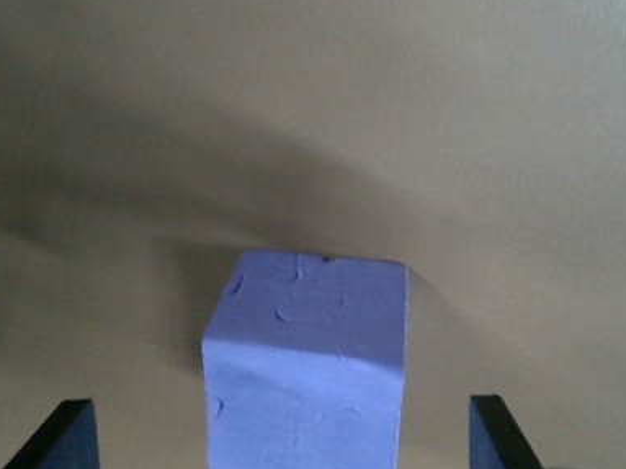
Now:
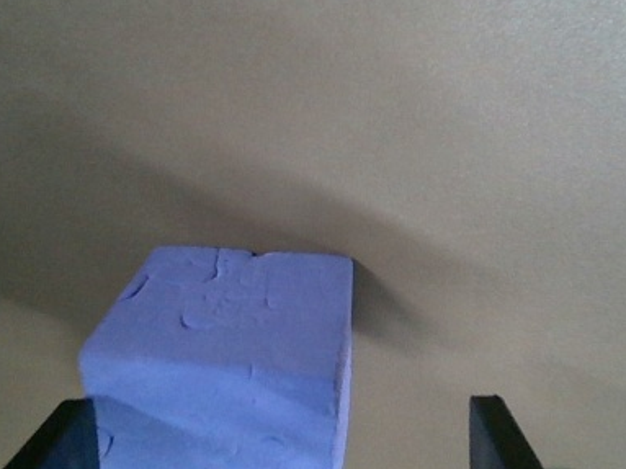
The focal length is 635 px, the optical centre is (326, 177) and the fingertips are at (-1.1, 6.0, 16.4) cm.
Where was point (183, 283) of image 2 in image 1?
[273, 283]
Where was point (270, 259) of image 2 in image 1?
[340, 264]
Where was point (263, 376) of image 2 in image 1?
[346, 360]
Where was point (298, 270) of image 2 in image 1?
[364, 275]
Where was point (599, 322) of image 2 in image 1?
[614, 305]
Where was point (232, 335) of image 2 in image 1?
[319, 328]
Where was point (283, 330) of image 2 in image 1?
[358, 325]
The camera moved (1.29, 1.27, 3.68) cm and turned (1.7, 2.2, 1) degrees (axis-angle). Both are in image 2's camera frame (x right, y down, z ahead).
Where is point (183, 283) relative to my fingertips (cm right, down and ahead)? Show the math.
Match in image 1: (273, 283)
Lens distortion: small
With the camera's turn undone = (273, 283) rotated by (-1.7, -2.2, -1) degrees = (250, 304)
Parallax in x = 250 − 183 = 67 px
Pixels from centre = 250 − 326 = -76 px
Depth = (focal length × move right − pixels from centre × move ahead) ÷ parallax = (635 × 1.29 − (-76) × 3.68) ÷ 67 = (819.15 − (-279.68)) ÷ 67 = 1098.83 ÷ 67 = 16.4 cm
Right of the camera = (x − centre x) × depth ÷ focal length = (183 − 326) × 16.4 ÷ 635 = -3.7 cm
Down from the camera = (y − centre y) × depth ÷ focal length = (283 − 177) × 16.4 ÷ 635 = 2.7 cm
Offset = (right, down, depth) − fingertips = (-3.7, 2.7, 16.4) − (-1.1, 6.0, 16.4) = (-2.6, -3.3, 0.0) cm
Between the fingers? no
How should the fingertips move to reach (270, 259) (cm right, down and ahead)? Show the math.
Match in image 1: (340, 264)
Lens distortion: small
With the camera's turn undone = (340, 264) rotated by (-1.7, -2.2, -1) degrees = (317, 283)
Parallax in x = 317 − 270 = 47 px
Pixels from centre = 317 − 326 = -9 px
Depth = (focal length × move right − pixels from centre × move ahead) ÷ parallax = (635 × 1.29 − (-9) × 3.68) ÷ 47 = (819.15 − (-33.12)) ÷ 47 = 852.27 ÷ 47 = 18.1 cm
Right of the camera = (x − centre x) × depth ÷ focal length = (270 − 326) × 18.1 ÷ 635 = -1.6 cm
Down from the camera = (y − centre y) × depth ÷ focal length = (259 − 177) × 18.1 ÷ 635 = 2.3 cm
Offset = (right, down, depth) − fingertips = (-1.6, 2.3, 18.1) − (-1.1, 6.0, 16.4) = (-0.5, -3.7, 1.7) cm
Between the fingers? no
